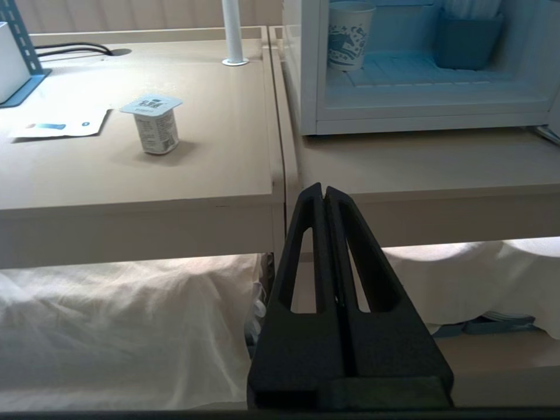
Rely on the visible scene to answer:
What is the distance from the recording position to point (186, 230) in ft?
1.557

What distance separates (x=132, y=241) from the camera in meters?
0.480

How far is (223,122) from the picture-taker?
0.602 m

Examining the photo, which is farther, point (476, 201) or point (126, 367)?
point (126, 367)

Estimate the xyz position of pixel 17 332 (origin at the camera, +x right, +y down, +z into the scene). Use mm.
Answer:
(-516, 241, 760)

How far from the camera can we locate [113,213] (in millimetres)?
452

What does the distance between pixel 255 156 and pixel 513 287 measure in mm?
596

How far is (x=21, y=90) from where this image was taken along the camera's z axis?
0.724 metres

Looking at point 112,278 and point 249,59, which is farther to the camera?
point 249,59

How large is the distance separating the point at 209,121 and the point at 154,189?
0.190 metres

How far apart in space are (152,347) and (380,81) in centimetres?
64.3

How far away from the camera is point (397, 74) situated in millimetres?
595

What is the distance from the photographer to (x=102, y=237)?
1.554 ft

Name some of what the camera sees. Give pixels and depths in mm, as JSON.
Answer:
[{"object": "mini fridge", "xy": [308, 69], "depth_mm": 473}, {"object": "cup", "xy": [153, 123], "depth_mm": 493}, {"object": "table", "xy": [91, 175], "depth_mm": 489}]

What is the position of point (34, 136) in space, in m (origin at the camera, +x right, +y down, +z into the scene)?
(-0.360, -0.108, 0.571)

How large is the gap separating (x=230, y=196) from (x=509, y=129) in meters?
0.429

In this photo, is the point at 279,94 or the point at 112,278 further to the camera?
the point at 112,278

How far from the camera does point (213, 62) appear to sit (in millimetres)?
836
